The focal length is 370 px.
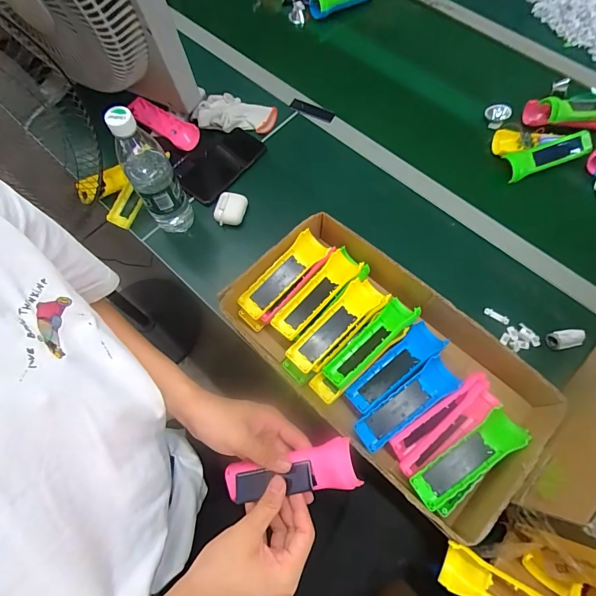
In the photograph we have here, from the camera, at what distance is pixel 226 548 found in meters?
0.35

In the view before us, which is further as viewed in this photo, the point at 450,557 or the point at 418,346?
the point at 418,346

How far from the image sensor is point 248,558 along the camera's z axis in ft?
1.12

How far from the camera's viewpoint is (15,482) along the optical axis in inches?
9.43

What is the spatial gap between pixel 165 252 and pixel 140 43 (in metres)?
0.33

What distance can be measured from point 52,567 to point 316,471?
0.23 meters

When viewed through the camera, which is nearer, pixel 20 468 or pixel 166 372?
pixel 20 468

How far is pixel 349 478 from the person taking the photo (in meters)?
0.39

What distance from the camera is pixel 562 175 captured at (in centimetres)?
71.3

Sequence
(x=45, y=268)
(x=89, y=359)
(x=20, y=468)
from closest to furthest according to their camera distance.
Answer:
(x=20, y=468), (x=45, y=268), (x=89, y=359)

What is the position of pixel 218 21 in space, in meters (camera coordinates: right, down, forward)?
(-0.250, -0.874, 1.174)

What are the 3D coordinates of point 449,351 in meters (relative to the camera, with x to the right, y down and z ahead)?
(0.228, 0.080, 0.556)

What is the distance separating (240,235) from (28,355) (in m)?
0.44

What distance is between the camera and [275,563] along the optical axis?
0.34 m

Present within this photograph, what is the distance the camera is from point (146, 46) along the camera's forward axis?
59.7 centimetres

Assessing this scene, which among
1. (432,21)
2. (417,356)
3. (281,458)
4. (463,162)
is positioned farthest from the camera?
(432,21)

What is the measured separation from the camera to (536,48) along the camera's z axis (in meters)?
0.84

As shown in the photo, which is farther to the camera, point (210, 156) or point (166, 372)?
point (210, 156)

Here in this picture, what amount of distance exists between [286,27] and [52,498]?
1.12 metres

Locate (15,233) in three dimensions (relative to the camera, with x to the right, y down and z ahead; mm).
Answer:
(-207, -47, 272)

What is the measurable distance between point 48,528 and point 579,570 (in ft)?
1.55

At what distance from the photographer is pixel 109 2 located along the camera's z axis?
0.53m

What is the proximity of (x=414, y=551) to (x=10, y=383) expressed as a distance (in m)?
0.51
